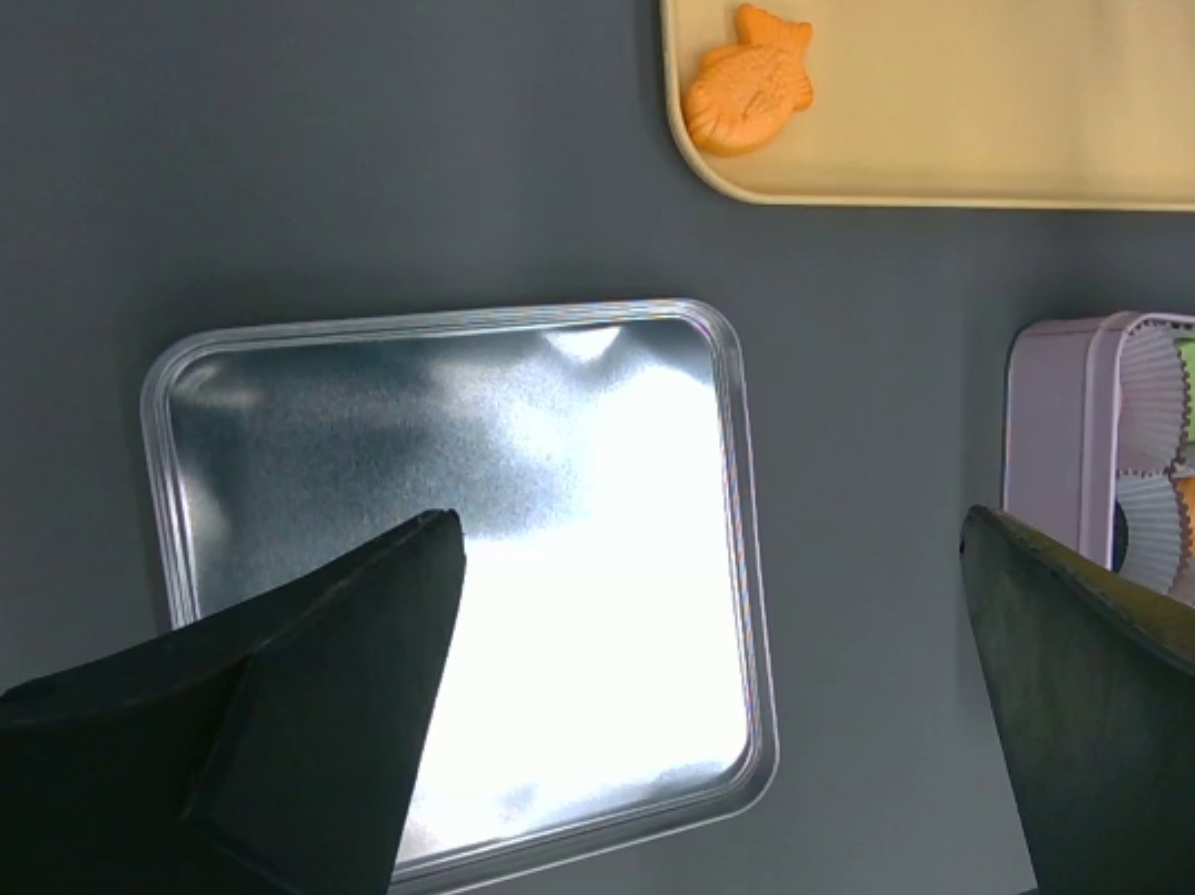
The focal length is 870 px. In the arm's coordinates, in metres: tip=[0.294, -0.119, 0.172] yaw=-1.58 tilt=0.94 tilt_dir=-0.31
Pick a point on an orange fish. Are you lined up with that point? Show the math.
Orange fish: at (745, 94)
Where the gripper would land if lowered straight down: (544, 482)
Offset right in the picture ≈ 0.064 m
Offset up in the picture ≈ 0.132 m
Picture right, in the arm's axes = (cos(yaw), sin(yaw)) = (cos(-1.58), sin(-1.58)) = (-0.009, -1.000)
Picture up, in the arm's axes = (-sin(yaw), cos(yaw)) = (1.000, -0.009)
Move = offset right * picture right + offset up * picture up = 0.064 * (-0.009, -1.000) + 0.132 * (1.000, -0.009) = (0.131, -0.065) m
Goal = tip + move = (0.294, -0.119) + (0.131, -0.065) = (0.425, -0.184) m
Length of the move = sqrt(0.131^2 + (-0.065)^2) = 0.146 m
Lined up (within 0.02 m)? 0.146 >= 0.02, so no
